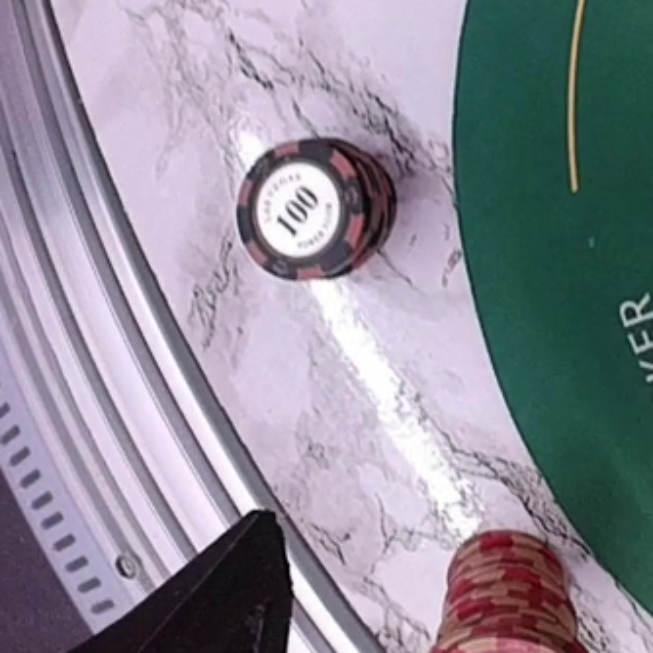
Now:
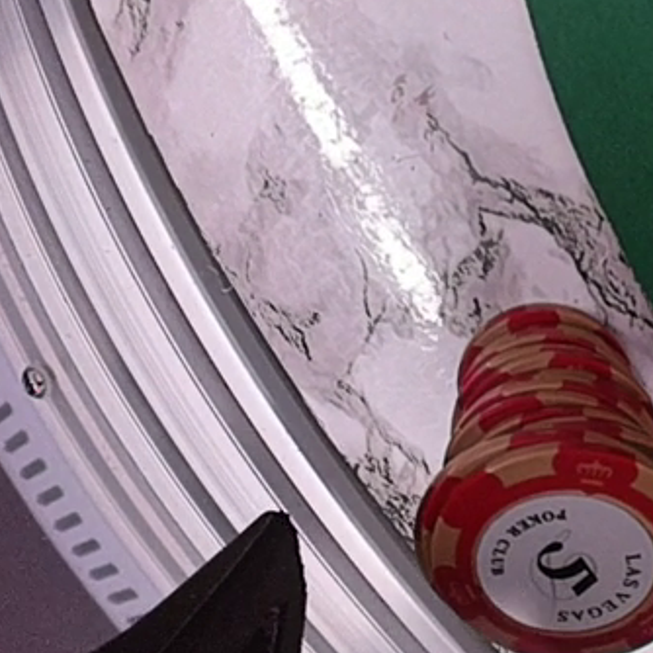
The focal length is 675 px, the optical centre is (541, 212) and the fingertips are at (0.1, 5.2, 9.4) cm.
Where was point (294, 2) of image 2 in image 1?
[323, 328]
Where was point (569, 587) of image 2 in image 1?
out of view
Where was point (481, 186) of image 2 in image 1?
[458, 455]
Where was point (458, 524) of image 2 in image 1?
out of view
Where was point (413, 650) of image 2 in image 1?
out of view
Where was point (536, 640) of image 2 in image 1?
out of view
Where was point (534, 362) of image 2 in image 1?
[492, 576]
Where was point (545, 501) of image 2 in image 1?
out of view
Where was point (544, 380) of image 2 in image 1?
[497, 588]
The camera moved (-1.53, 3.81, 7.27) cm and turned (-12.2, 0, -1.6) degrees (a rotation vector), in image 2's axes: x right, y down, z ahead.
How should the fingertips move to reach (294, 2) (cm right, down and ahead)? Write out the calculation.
In image 1: (323, 328)
Lens distortion: too large to triangulate
Estimated depth ≈ 14.4 cm
Right of the camera ≈ -5.7 cm
Down from the camera ≈ -4.8 cm
From the fingertips = (right, down, depth) − fingertips = (-5.7, -4.8, 14.4) − (0.1, 5.2, 9.4) = (-5.8, -10.0, 5.0) cm
Between the fingers? no
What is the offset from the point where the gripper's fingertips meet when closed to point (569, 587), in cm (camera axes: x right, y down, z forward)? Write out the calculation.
In image 1: out of view, so can't triangulate
Estimated depth ≈ 8.6 cm
Right of the camera ≈ 0.4 cm
Down from the camera ≈ 5.3 cm
From the fingertips = (right, down, depth) − fingertips = (0.4, 5.3, 8.6) − (0.1, 5.2, 9.4) = (0.3, 0.1, -0.8) cm
Between the fingers? yes
